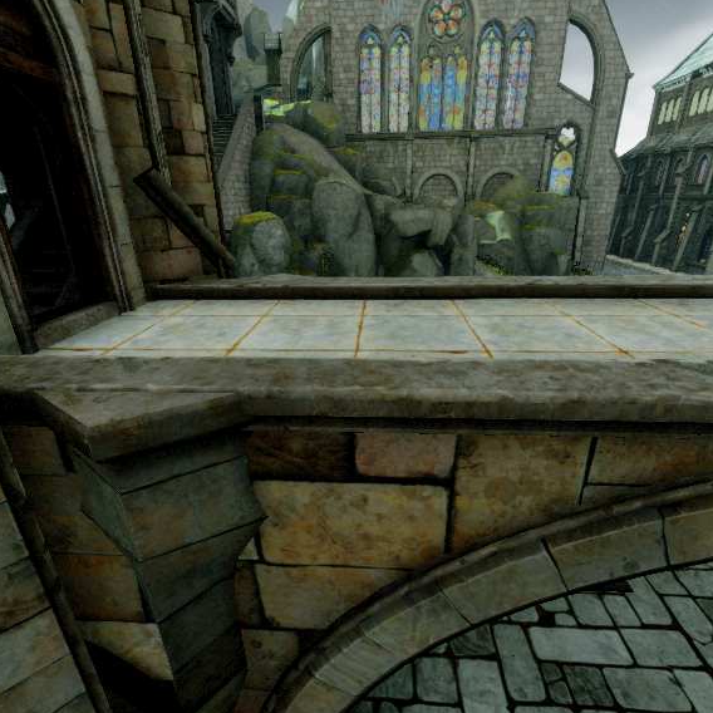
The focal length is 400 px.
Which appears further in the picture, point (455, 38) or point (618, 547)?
point (455, 38)

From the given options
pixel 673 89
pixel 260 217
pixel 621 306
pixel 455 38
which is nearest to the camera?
pixel 621 306

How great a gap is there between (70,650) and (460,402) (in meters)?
3.95

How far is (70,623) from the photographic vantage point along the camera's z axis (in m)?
3.38

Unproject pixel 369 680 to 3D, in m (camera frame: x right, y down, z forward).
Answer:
(0.12, 3.05, 3.78)

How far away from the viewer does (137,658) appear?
4.10 meters

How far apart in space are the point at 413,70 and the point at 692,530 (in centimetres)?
3512

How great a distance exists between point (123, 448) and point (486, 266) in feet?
93.2

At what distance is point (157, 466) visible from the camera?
2737 millimetres

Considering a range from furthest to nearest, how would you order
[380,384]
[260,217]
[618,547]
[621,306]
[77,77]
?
[260,217]
[621,306]
[77,77]
[618,547]
[380,384]

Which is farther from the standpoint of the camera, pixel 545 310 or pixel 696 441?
pixel 545 310

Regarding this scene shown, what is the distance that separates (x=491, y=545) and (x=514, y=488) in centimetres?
50

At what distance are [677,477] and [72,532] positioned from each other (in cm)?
489

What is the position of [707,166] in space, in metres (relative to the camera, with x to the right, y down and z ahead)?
(25.54, -13.85, 29.34)

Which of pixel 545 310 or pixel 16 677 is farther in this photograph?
pixel 545 310

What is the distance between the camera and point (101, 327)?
16.4 feet

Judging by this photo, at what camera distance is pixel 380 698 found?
5.38 m

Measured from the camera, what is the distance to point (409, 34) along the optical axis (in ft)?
95.5

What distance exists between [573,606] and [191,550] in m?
6.45

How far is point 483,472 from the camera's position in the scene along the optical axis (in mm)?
3011

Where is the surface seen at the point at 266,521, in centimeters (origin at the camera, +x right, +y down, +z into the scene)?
(-74, 136, 332)

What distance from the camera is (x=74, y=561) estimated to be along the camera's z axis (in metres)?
3.63

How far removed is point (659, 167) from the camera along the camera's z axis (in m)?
34.7
